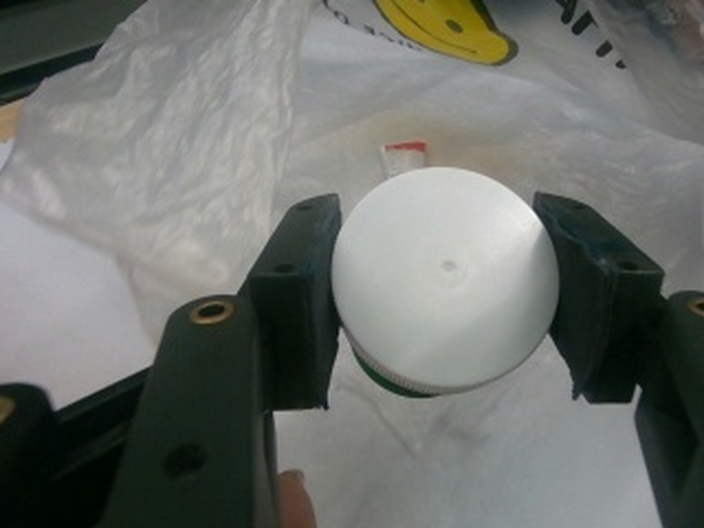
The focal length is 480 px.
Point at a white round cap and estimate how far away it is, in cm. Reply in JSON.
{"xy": [445, 269], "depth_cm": 8.9}
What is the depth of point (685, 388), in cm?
6.5
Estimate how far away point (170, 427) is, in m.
0.055
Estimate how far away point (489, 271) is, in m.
0.089
